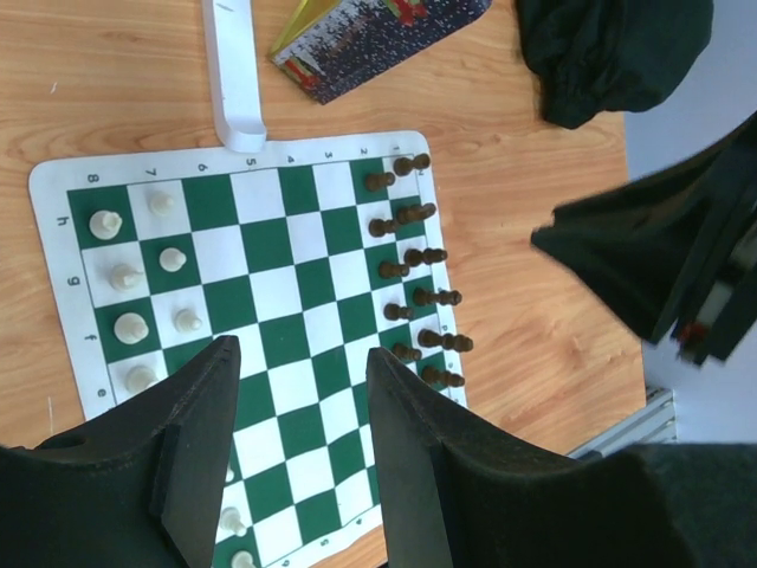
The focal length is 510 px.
Input: Distance between end-effector fingertips and the dark pawn @ (x=396, y=312)?
Output: Distance is 30.1 centimetres.
Input: Would the board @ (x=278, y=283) remain out ahead of the end effector after it moves 8.7 centimetres forward? (yes/no)
Output: Yes.
Input: Tell me the sideways offset of the board relative to the end effector.
Output: My estimate is 2.2 centimetres to the left.
